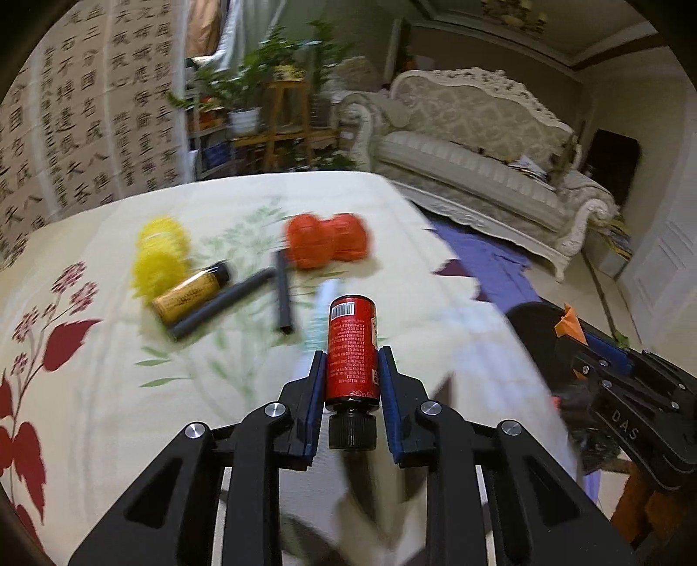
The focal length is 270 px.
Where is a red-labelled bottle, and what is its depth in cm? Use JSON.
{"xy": [352, 350], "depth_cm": 10.8}
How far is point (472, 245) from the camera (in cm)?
146.0
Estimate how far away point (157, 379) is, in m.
0.14
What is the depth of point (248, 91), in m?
0.96
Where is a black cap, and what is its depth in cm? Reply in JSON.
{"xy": [352, 431], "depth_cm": 9.2}
